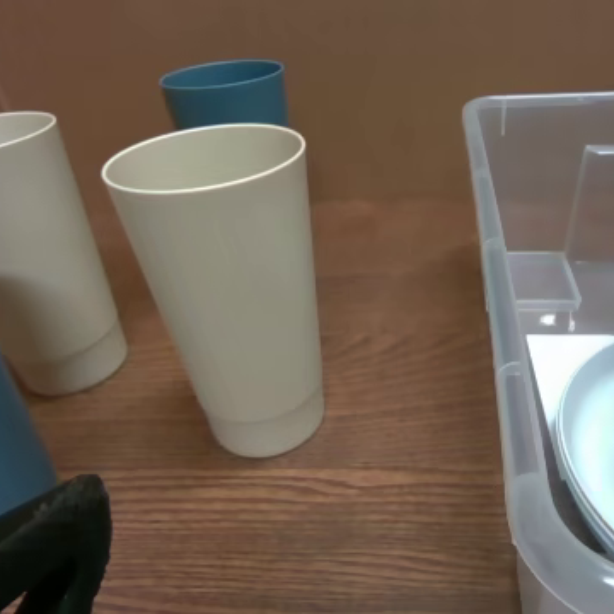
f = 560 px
Is the container located at <609, 169> less than 300 millimetres from the gripper's fingertips?
=> no
Given the gripper's current pointing direction, how far ahead of the fingertips is the beige cup located at <237, 289>? No need to be exact.
=> approximately 151 millimetres
In this picture, the beige cup located at <237, 289> is left of the gripper or right?
=> left
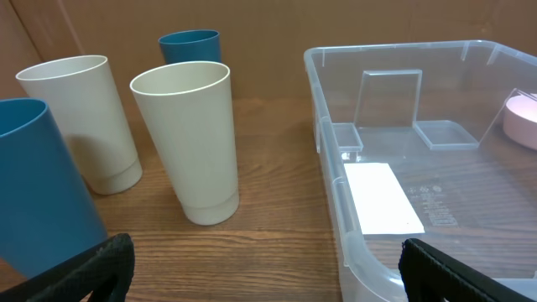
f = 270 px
Is the container located at <411, 97> less than 900 millimetres from the gripper's fingertips?
=> yes
Given the gripper's current pointing direction, how far ahead of the fingertips is the blue cup located at <51, 223>? No need to be exact.
=> approximately 99 millimetres
In this picture, the blue cup located at <51, 223> is left of the gripper or right?
=> left
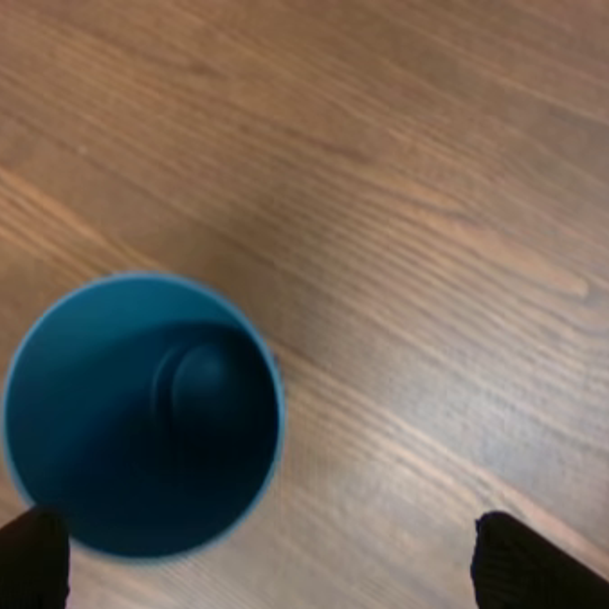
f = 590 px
Is the blue cup less than 400 millimetres from the gripper's fingertips?
=> yes
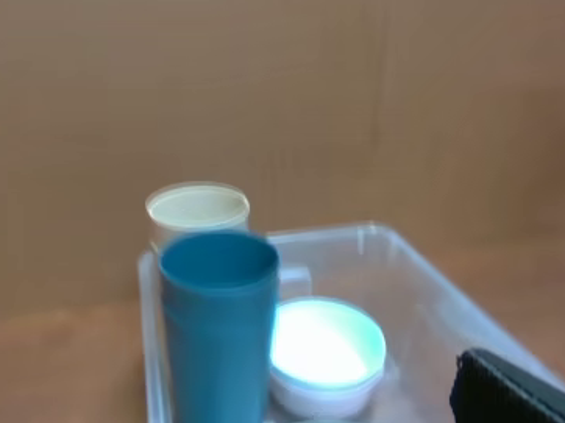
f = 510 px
Is the blue cup located at <219, 264> less than 200 millimetres from the gripper's fingertips?
=> no
